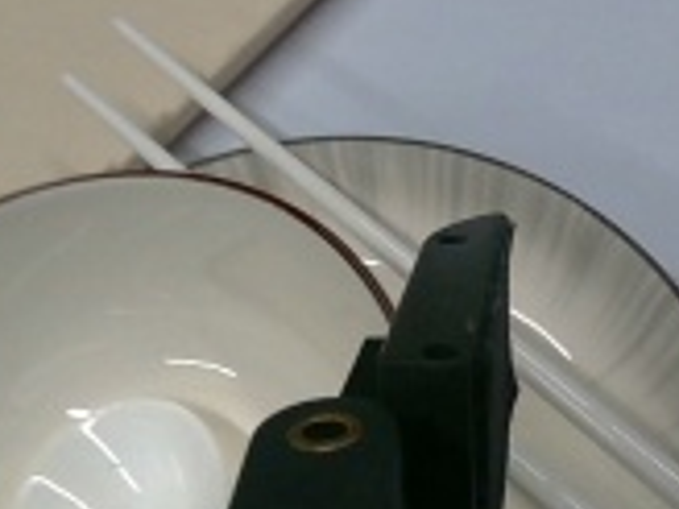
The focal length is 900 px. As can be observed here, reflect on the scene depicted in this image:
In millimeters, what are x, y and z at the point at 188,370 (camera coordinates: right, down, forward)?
(-28, 23, 188)

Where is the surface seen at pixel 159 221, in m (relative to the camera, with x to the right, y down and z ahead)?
(-0.030, -0.006, 0.171)

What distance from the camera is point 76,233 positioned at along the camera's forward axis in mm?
175

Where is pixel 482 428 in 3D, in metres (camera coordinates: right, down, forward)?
(0.012, 0.015, 0.075)

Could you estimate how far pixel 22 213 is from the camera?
173mm

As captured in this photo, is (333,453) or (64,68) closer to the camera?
(333,453)

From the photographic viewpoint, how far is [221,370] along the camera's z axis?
0.19 meters

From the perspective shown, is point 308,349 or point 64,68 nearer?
point 308,349

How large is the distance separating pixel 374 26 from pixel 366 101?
0.092ft

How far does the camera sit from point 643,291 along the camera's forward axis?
181 millimetres

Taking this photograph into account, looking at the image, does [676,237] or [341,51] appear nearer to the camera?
[676,237]

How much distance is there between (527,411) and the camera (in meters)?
0.20

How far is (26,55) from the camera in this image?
298mm

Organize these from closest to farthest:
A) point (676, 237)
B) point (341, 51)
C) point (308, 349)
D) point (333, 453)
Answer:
point (333, 453) < point (308, 349) < point (676, 237) < point (341, 51)

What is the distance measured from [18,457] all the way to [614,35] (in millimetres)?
185

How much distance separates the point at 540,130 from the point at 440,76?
35 millimetres

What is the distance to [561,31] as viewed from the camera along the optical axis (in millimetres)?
258

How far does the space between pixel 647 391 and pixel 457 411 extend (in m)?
0.12

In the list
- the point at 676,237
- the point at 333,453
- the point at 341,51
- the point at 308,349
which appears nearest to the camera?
the point at 333,453

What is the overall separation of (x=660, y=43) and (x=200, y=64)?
0.442ft

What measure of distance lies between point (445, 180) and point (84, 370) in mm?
85

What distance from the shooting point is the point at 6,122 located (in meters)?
0.29

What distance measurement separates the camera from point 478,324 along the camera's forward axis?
0.08 meters
